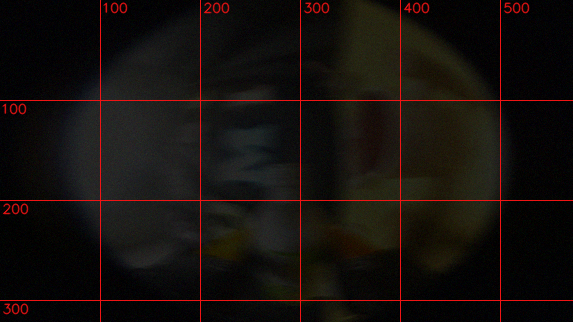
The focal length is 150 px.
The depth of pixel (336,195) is 607mm.
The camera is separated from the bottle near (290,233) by 87mm.
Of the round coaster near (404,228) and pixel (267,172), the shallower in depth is the round coaster near (404,228).
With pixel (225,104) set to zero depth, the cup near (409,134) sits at -764mm.
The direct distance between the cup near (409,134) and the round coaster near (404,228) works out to 142mm.
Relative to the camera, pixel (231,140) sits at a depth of 761mm.
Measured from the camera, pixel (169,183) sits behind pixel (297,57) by 195mm.
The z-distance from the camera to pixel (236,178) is 722mm.
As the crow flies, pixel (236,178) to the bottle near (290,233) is 692mm.
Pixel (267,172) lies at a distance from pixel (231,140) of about 306mm.
